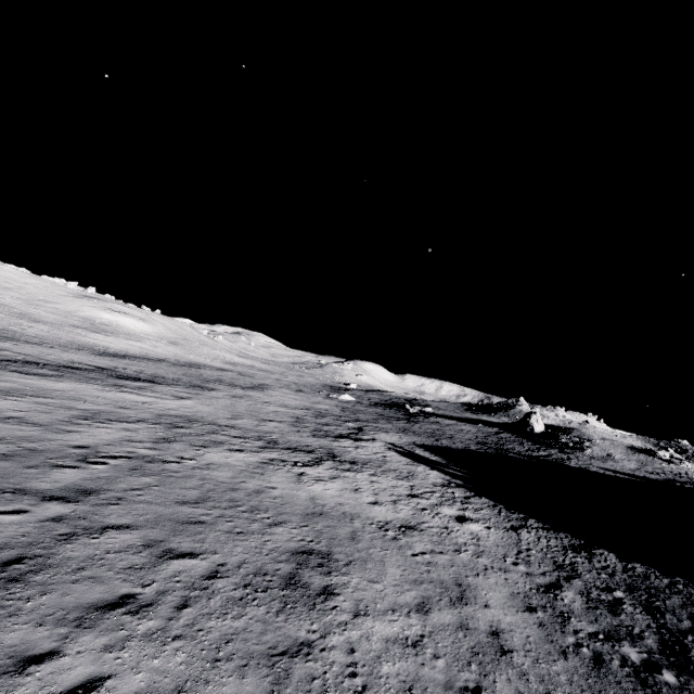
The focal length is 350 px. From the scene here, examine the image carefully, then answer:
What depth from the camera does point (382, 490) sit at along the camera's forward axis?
67.7ft

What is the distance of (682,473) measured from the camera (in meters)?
42.1

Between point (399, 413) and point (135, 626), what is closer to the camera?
point (135, 626)

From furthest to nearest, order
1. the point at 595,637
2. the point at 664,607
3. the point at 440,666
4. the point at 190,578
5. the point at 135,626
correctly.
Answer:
the point at 664,607 > the point at 595,637 > the point at 190,578 > the point at 440,666 > the point at 135,626

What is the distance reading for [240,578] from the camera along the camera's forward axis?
9.71 m

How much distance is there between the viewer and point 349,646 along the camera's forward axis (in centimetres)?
834

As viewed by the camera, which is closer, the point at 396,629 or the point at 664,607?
the point at 396,629

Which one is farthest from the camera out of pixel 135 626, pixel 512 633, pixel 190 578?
pixel 512 633

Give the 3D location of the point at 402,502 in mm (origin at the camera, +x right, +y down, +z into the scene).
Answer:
(3123, 8702, 19406)

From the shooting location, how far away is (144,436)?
19.1 m

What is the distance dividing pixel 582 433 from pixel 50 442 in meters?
63.2

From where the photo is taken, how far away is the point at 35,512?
33.5ft

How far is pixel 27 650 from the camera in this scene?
6.30m

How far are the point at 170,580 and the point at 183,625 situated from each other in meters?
1.53

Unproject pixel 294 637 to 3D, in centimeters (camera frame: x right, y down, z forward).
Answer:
(-124, 684, 819)

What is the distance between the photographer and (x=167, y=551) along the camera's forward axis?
32.9 feet

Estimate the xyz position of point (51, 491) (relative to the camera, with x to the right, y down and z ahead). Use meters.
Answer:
(-9.77, 4.79, 11.48)

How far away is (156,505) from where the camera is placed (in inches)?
486

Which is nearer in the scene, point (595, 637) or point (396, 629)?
point (396, 629)

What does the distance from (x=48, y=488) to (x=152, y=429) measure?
9094mm

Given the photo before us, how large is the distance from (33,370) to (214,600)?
28835 mm

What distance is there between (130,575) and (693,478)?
56672 mm

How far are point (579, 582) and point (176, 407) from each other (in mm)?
27422
